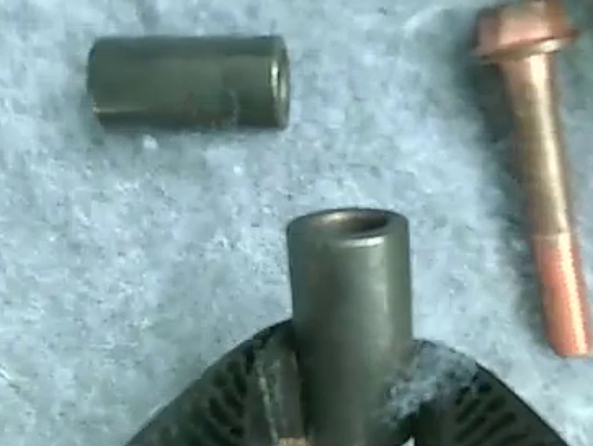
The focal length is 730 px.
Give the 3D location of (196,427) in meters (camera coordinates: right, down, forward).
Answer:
(-0.013, 0.027, 0.101)

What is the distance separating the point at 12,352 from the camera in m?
0.174

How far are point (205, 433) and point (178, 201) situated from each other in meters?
0.068

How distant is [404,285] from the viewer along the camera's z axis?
11.1 centimetres

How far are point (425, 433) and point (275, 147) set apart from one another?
6.8 centimetres

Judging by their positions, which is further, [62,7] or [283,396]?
[62,7]

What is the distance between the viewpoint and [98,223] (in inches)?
6.41

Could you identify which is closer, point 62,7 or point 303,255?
point 303,255

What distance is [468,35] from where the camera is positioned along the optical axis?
143mm

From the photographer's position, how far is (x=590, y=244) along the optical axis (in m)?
0.151

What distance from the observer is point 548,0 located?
0.127m

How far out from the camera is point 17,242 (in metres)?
0.166

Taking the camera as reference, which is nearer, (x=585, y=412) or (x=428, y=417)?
(x=428, y=417)

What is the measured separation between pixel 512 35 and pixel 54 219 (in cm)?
10.1

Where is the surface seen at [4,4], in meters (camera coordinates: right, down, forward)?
(-0.056, -0.043, 0.152)

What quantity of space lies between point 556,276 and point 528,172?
2.3 centimetres

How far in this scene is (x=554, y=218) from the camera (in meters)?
0.142

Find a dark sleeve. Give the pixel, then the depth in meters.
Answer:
(347, 291), 0.107 meters
